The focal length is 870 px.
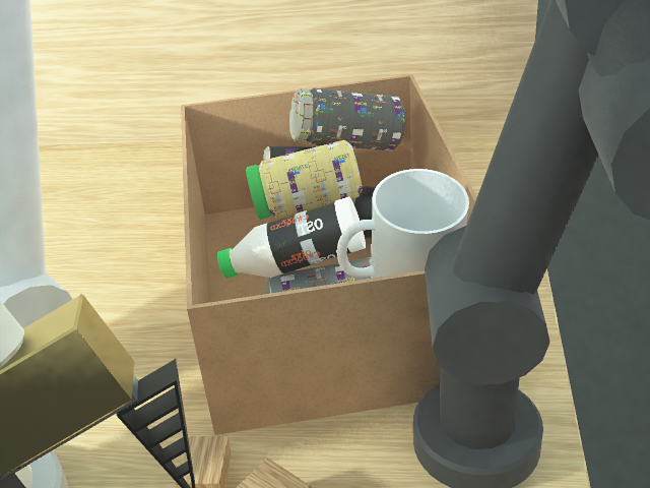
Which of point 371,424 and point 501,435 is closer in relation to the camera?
point 501,435

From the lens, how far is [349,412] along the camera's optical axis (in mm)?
889

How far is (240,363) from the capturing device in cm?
82.6

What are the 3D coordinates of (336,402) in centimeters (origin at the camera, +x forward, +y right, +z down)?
(87.7, 1.2, 16.0)

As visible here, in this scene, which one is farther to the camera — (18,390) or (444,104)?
(444,104)

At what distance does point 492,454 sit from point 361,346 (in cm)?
15.7

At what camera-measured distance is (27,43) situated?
2.435 ft

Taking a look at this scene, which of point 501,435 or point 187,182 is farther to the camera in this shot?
point 187,182

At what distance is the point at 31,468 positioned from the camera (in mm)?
817

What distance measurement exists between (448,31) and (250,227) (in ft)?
1.294

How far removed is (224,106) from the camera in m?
1.101

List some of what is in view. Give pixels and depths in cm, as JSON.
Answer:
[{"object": "bottle", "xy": [293, 242], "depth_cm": 88.6}, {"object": "jar", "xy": [304, 180], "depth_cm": 95.7}, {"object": "mug", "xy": [411, 210], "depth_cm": 89.0}]

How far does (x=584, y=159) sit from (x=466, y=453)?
1.036ft

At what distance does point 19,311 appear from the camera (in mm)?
822

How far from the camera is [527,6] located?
1189 millimetres

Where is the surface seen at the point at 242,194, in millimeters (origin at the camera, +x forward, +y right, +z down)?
(1183, -113, -67)

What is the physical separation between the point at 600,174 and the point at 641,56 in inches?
95.52

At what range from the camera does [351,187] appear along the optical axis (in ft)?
3.168
